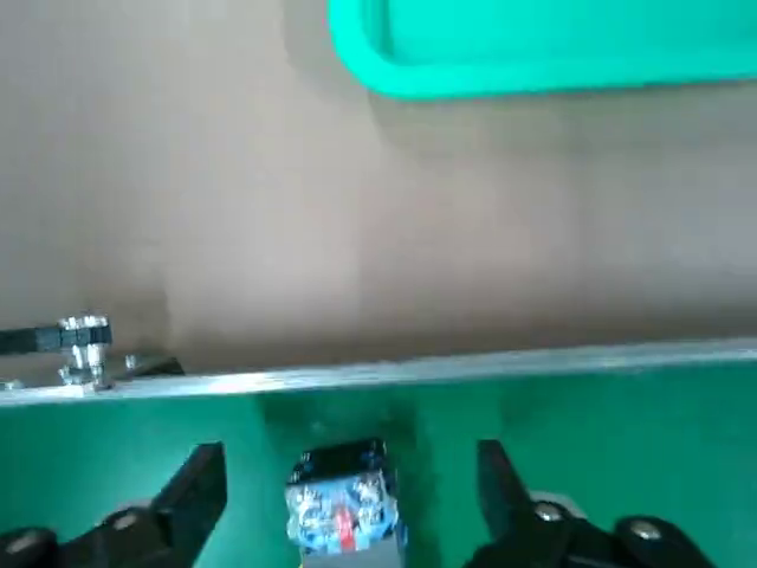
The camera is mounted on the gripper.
<question>By how much should the gripper move forward to bring its tips level with the green tray located at 408,47? Answer in mm. No need to be exact.</question>
<answer>99 millimetres</answer>
<question>Vertical misalignment, gripper frame, to the green tray located at 408,47: how much and which way? Answer in mm. No need to be exact.</question>
<answer>167 millimetres up</answer>
<question>Should the hand be moved left or right to match up with the green tray located at 408,47?</question>
<answer>right</answer>
